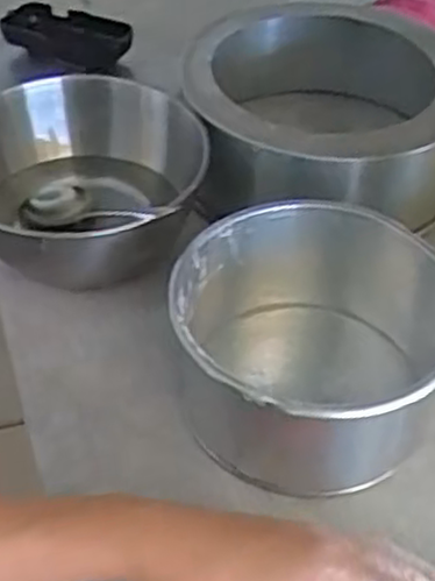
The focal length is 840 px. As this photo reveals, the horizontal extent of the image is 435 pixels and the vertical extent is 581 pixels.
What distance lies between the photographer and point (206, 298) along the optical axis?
51.5 cm

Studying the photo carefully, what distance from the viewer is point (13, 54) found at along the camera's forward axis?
0.754 m

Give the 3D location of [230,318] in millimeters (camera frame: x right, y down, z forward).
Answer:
(8, 18, 525)

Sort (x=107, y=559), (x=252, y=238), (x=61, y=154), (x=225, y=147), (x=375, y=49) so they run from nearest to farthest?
(x=107, y=559), (x=252, y=238), (x=225, y=147), (x=61, y=154), (x=375, y=49)

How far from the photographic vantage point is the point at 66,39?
0.746m

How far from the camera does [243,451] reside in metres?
0.444

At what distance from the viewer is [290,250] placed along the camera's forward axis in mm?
496

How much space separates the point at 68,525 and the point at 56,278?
0.636ft

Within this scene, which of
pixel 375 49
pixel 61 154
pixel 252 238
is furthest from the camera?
pixel 375 49

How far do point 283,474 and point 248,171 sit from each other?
8.20 inches

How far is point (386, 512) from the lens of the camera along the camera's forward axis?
1.398 ft

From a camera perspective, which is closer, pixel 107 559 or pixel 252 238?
pixel 107 559

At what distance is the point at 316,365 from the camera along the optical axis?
49.6 centimetres

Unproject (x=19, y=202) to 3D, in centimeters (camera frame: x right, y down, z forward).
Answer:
(-13.6, -6.0, 57.9)

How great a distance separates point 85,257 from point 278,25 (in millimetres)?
264

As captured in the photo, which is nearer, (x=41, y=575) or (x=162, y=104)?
(x=41, y=575)

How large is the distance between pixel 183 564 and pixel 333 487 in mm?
115

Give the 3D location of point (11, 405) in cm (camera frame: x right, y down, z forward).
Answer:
(-27.7, 15.5, 111.3)

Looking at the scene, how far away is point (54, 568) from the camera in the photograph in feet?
1.137

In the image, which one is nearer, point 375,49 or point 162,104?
point 162,104

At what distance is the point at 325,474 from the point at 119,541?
0.433ft

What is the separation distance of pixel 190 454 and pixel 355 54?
1.222 feet

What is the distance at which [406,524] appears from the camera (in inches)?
16.67
